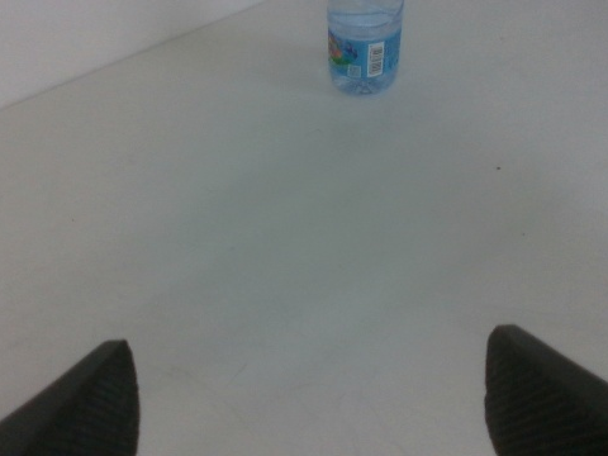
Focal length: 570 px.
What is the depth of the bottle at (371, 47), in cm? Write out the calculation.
Physical size ≈ 6.3 cm
Opposite edges: (328, 47), (399, 47)
Size in the image = 399 − 328 = 71 px
Depth = focal length × physical size ÷ size in the image = 570 × 6.3 ÷ 71 = 50.6 cm
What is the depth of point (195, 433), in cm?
34.9
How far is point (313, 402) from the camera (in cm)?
35.5
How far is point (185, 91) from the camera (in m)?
0.59
